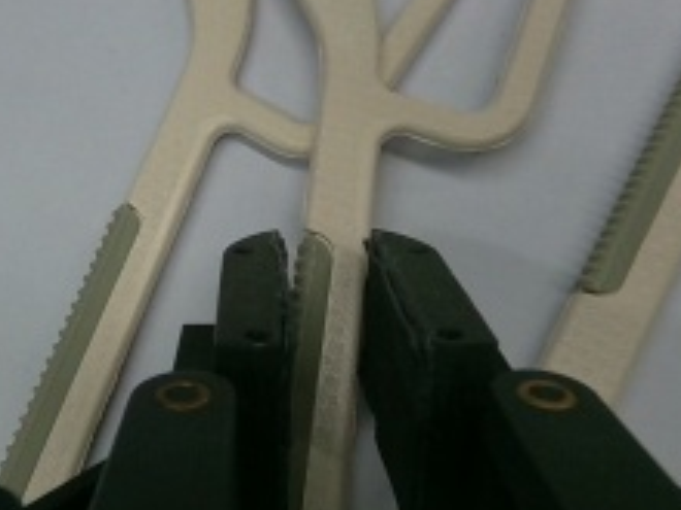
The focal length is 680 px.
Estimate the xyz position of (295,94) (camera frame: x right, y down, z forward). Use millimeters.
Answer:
(-9, -30, 125)

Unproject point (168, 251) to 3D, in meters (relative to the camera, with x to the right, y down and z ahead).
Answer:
(-0.030, -0.001, 0.116)

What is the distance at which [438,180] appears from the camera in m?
0.120

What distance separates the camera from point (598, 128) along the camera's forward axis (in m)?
0.122

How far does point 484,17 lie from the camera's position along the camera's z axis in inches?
5.11

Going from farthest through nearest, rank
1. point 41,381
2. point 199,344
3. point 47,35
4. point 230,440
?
point 47,35, point 41,381, point 199,344, point 230,440

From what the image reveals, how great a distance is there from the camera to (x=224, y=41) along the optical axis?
125 mm

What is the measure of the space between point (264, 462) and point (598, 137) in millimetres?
83

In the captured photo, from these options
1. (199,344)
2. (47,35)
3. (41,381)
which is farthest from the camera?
(47,35)

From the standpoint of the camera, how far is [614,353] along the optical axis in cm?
10.9

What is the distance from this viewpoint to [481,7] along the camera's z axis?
0.428 feet

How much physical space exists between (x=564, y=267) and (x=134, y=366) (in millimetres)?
73

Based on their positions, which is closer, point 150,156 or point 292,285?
point 292,285

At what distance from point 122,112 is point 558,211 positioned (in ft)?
0.267

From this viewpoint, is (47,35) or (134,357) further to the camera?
(47,35)

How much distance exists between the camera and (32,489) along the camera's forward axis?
9.6cm

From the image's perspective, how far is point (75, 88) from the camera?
0.128 m

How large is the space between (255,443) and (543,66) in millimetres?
88

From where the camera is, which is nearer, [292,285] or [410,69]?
[292,285]

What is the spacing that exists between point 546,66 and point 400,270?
6.2cm

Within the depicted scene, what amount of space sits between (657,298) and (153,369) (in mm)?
82

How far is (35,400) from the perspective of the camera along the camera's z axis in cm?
10.8

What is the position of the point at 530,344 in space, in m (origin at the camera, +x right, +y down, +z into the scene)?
(0.030, 0.014, 0.111)
